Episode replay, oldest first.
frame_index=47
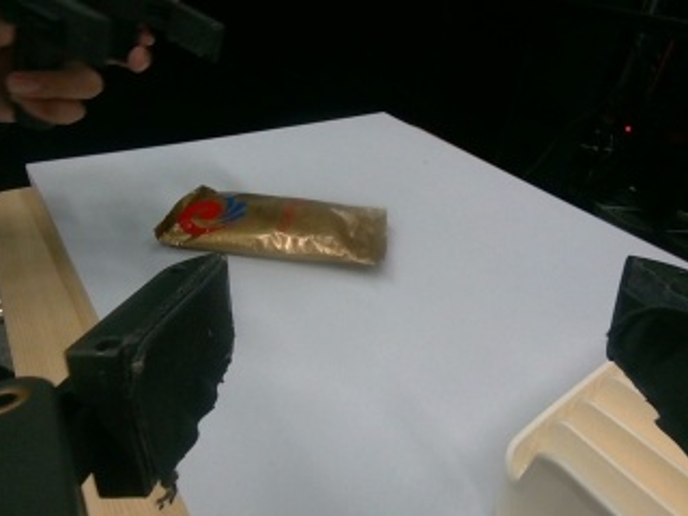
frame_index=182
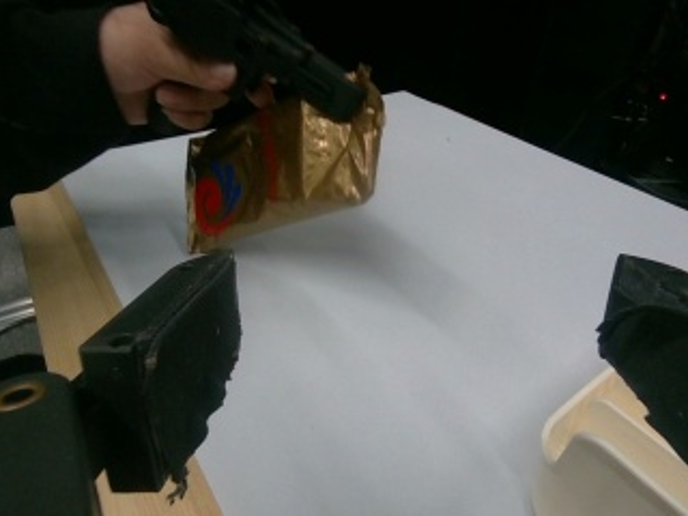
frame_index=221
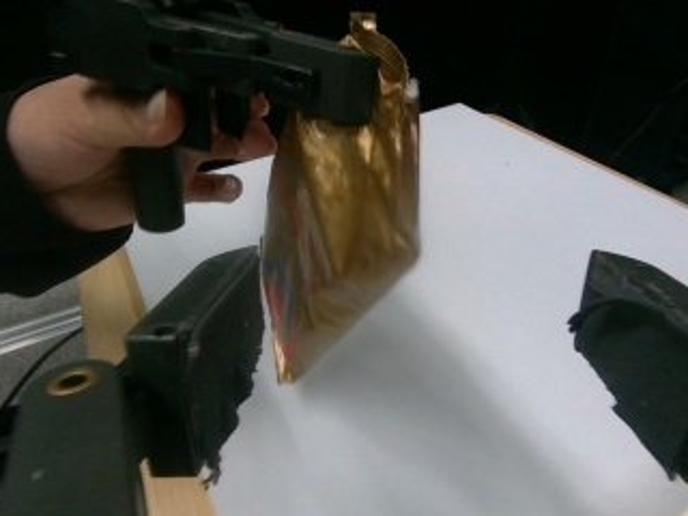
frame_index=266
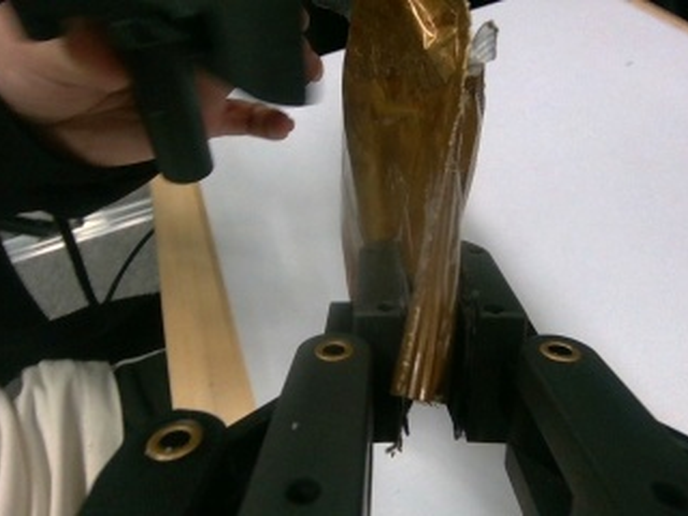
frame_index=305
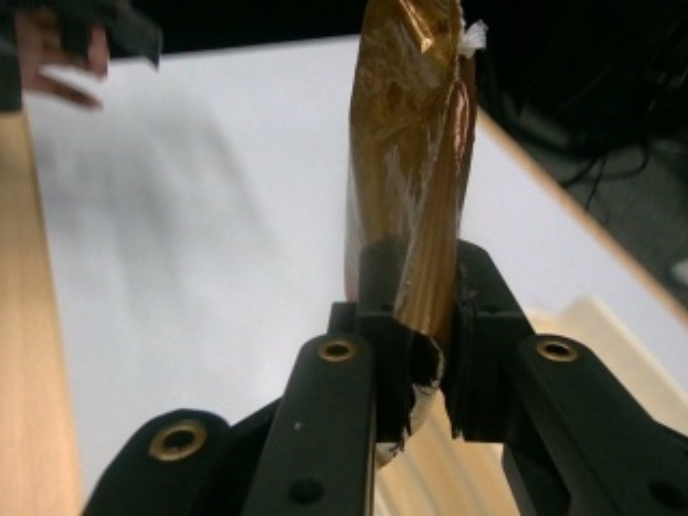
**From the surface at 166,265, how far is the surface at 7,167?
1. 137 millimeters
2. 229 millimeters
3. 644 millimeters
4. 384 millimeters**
2. 229 millimeters

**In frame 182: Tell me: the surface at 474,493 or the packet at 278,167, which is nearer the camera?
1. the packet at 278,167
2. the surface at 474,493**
2. the surface at 474,493

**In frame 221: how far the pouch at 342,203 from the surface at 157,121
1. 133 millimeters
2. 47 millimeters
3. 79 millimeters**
3. 79 millimeters

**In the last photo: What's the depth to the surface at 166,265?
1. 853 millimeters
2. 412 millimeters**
2. 412 millimeters

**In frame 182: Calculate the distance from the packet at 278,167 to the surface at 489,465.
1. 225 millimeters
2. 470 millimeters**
1. 225 millimeters

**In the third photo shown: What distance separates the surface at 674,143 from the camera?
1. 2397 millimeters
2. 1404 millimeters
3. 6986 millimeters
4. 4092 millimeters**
2. 1404 millimeters

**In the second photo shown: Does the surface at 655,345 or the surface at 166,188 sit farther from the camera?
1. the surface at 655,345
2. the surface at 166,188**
2. the surface at 166,188

